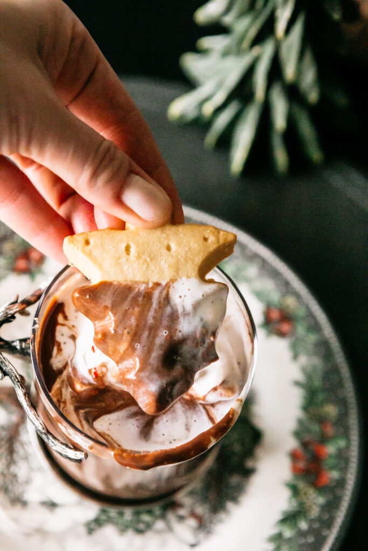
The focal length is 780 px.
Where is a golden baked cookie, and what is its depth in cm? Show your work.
Pixel: (150, 252)
Edge pixels: (67, 256), (232, 248)
Apparent size = √((232 - 67)² + (256 - 248)²) = 165 px
True size ≈ 5.5 cm
Depth = focal length × true size / apparent size = 780 × 5.5 / 165 = 26.0 cm
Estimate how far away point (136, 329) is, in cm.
25.0
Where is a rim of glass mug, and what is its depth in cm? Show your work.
Pixel: (93, 442)
Edge pixels: (35, 374), (255, 358)
Apparent size = √((255 - 35)² + (374 - 358)²) = 221 px
True size ≈ 7.5 cm
Depth = focal length × true size / apparent size = 780 × 7.5 / 221 = 26.5 cm
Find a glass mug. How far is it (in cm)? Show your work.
Pixel: (99, 453)
Edge pixels: (51, 464), (255, 362)
Apparent size = √((255 - 51)² + (464 - 362)²) = 228 px
True size ≈ 8.2 cm
Depth = focal length × true size / apparent size = 780 × 8.2 / 228 = 28.1 cm
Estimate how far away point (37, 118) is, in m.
0.247
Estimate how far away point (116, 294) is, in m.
0.251
